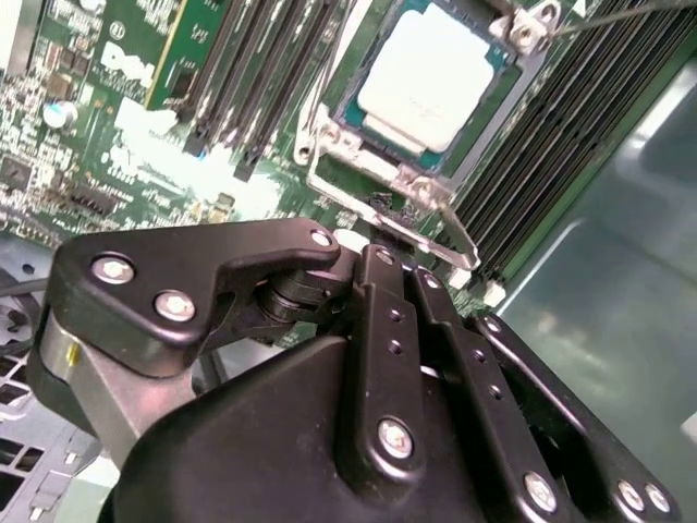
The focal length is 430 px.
Question: What's the z-distance of the surface at (x=215, y=248) from the camera?
Answer: approximately 8.9 centimeters

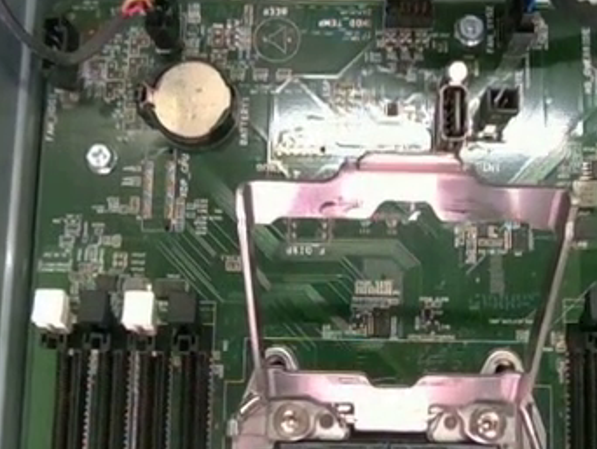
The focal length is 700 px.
Question: What's the z-distance of the surface at (x=529, y=67) from the camera?
Answer: approximately 17.9 centimeters

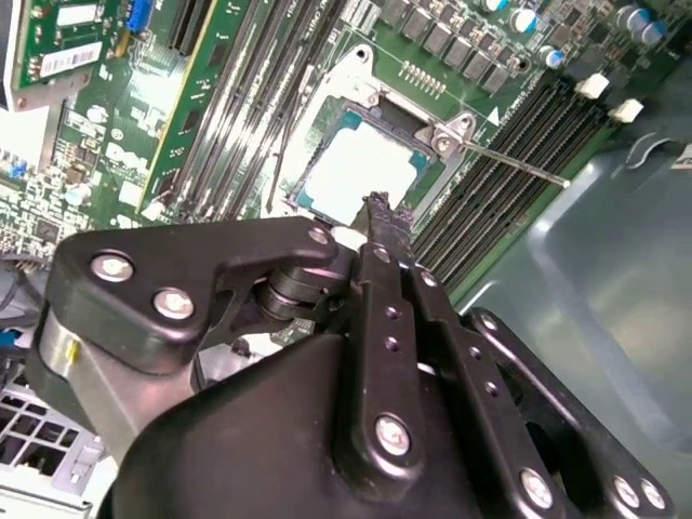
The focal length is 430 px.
Question: What's the z-distance of the surface at (x=106, y=337) from the camera?
Answer: approximately 6.6 centimeters

